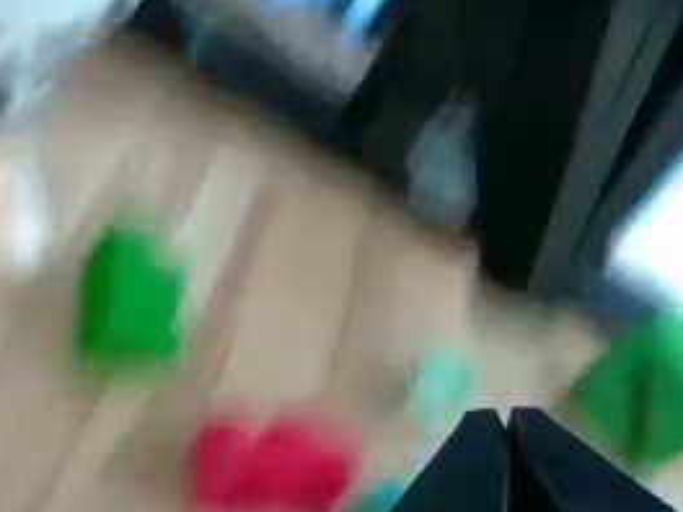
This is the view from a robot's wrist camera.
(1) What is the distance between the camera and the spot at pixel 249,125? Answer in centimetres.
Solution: 55.3 centimetres
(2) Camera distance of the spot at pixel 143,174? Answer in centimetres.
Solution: 46.5 centimetres
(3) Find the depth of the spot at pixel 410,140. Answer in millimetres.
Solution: 565 millimetres
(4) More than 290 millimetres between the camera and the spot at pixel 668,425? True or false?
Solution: true
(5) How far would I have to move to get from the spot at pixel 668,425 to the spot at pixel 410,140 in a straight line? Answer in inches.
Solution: 9.7 inches
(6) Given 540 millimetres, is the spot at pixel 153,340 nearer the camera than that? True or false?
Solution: true
